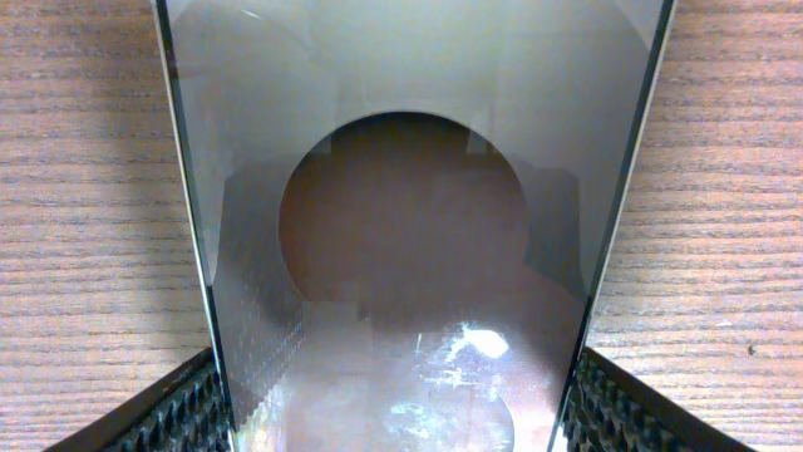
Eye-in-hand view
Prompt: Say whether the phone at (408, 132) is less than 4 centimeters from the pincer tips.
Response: Nope

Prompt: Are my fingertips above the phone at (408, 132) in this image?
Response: Nope

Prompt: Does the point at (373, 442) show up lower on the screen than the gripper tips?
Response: Yep

